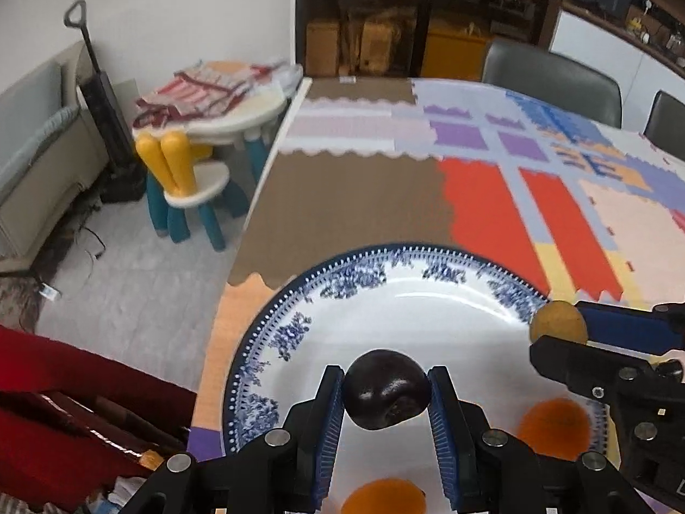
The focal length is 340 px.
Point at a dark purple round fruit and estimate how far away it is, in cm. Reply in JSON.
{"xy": [387, 396], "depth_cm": 10.1}
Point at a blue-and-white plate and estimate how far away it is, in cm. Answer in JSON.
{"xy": [303, 335], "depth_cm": 18.4}
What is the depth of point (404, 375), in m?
0.104
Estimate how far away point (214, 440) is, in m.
0.145
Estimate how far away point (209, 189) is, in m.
0.994
